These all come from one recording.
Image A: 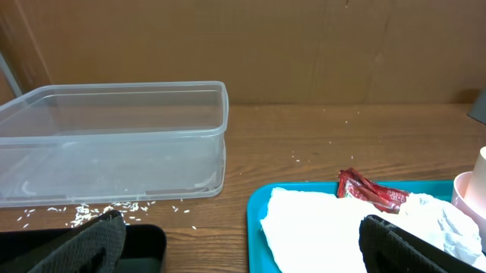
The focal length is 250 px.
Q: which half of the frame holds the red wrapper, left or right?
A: right
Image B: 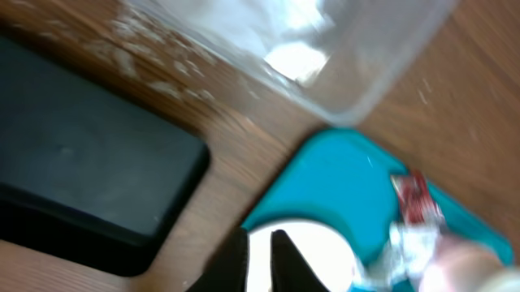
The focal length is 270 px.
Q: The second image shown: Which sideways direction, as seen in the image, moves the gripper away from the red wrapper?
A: left
